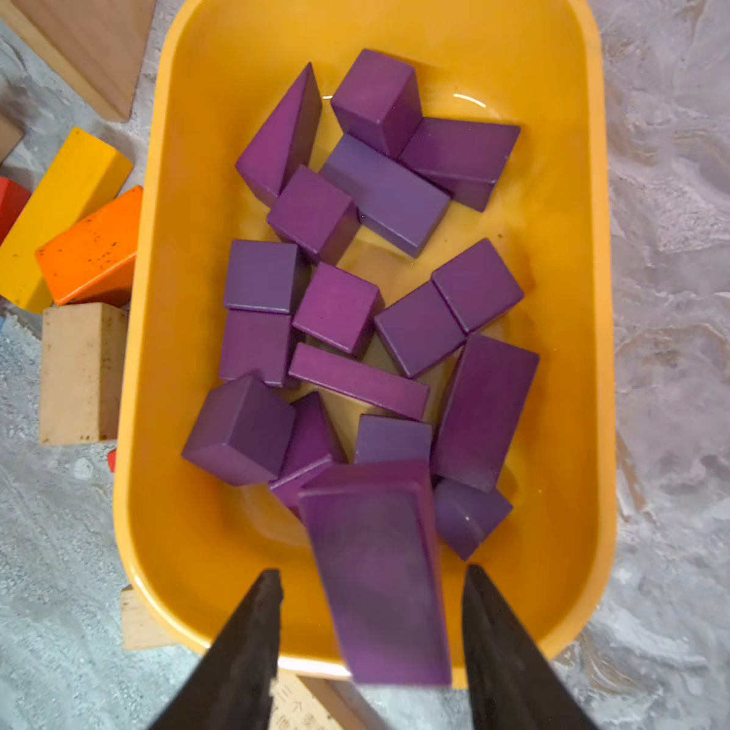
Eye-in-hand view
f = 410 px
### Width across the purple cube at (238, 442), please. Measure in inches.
Roughly 1.5in.

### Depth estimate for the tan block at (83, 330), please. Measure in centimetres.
Roughly 18.6cm.

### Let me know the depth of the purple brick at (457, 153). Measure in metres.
Roughly 0.192m.

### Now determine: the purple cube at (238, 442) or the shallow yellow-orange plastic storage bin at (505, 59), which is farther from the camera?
The shallow yellow-orange plastic storage bin.

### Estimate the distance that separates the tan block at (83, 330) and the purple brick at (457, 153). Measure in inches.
Roughly 7.4in.

